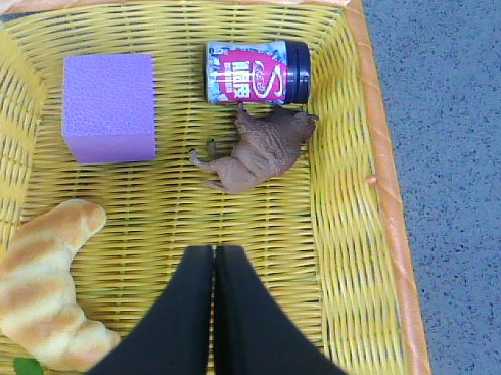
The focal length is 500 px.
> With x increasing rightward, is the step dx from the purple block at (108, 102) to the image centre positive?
Yes.
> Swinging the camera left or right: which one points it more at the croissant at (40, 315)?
Left.
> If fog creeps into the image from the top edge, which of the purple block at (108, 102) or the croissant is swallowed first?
The purple block.
